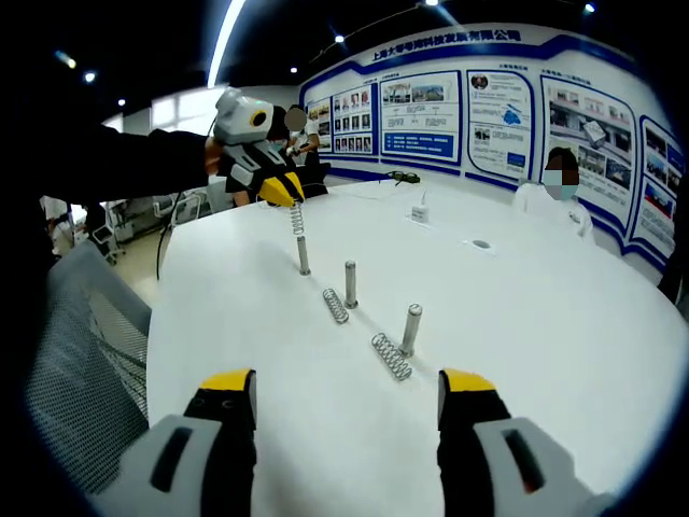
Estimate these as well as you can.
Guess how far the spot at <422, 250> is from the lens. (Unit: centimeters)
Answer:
39.9 centimeters.
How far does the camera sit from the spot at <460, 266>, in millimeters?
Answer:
348 millimeters.
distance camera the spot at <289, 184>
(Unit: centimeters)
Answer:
28.6 centimeters.
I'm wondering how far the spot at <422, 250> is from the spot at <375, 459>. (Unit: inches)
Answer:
13.6 inches.
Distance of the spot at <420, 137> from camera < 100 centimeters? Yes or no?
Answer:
No.
